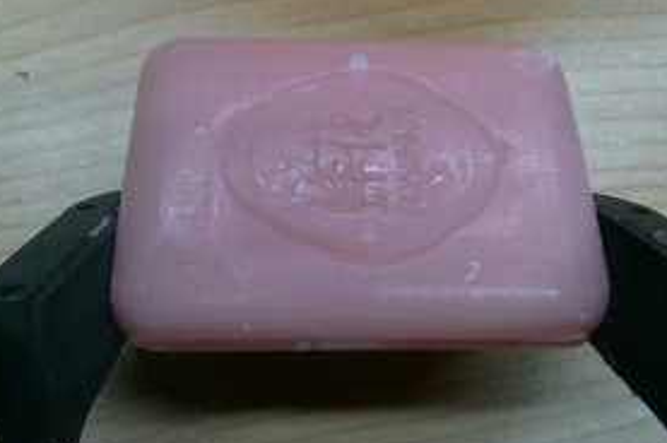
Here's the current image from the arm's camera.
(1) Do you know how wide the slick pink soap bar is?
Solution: 4.5 cm
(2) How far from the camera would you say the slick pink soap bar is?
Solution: 7.2 cm
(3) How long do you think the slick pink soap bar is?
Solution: 6.8 cm
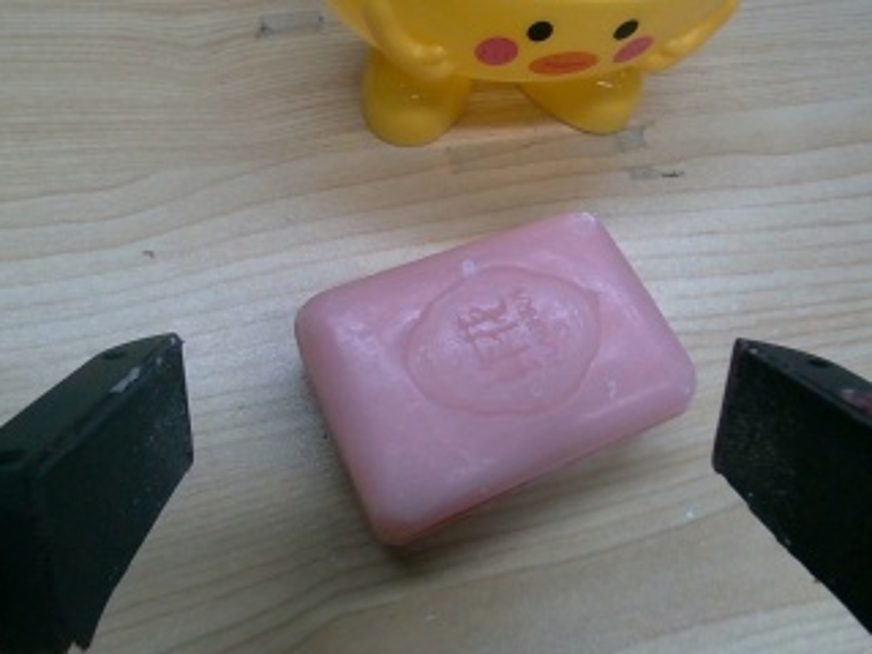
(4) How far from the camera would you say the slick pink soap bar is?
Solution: 11.9 cm
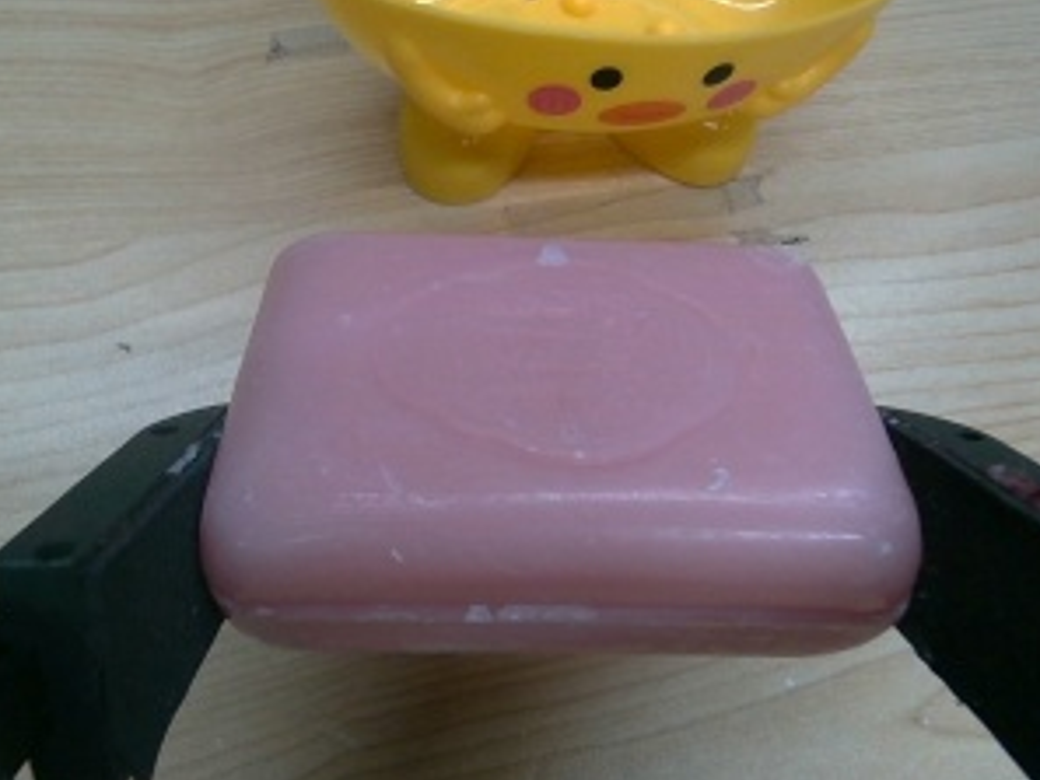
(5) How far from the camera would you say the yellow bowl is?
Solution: 13.0 cm
